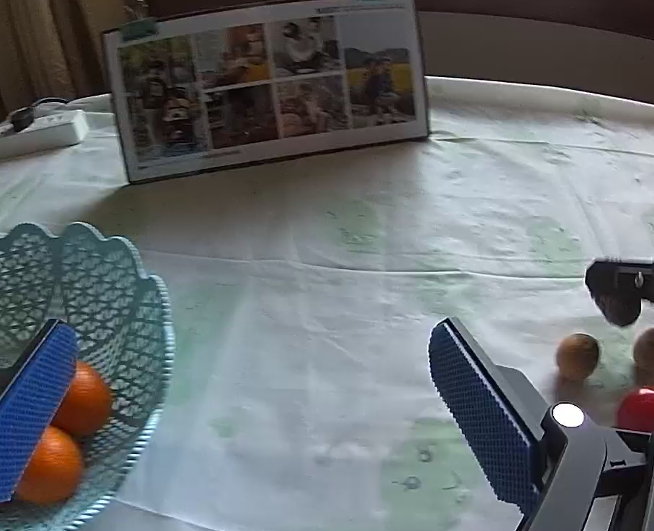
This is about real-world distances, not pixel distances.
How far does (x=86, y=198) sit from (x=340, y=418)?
299mm

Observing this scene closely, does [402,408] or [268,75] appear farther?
[268,75]

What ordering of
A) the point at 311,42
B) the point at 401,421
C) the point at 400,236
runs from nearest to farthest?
the point at 401,421, the point at 400,236, the point at 311,42

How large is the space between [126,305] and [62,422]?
75 millimetres

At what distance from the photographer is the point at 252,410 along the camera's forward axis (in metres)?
0.214

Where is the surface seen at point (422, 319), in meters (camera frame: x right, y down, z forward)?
(0.057, 0.033, 0.257)

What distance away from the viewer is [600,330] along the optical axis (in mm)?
240

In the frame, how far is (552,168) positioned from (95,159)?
464 mm

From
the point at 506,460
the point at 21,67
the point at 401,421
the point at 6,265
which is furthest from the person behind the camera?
the point at 21,67

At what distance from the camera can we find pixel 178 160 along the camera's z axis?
37.5cm

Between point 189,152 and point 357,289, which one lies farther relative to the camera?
point 189,152

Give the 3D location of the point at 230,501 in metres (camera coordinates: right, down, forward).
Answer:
(-0.038, 0.109, 0.177)

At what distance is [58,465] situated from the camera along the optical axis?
15.1cm

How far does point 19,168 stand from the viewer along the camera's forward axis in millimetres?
406

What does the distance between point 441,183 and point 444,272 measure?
106 mm

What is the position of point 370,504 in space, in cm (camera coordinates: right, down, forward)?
(2.3, 10.7, 17.8)

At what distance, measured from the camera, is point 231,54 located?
34.8 centimetres

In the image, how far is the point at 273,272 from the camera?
0.288m

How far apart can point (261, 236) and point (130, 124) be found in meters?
0.167

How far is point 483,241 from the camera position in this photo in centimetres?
30.5

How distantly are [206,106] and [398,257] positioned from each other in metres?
0.214

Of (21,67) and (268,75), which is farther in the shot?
(21,67)

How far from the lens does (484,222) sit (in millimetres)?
322
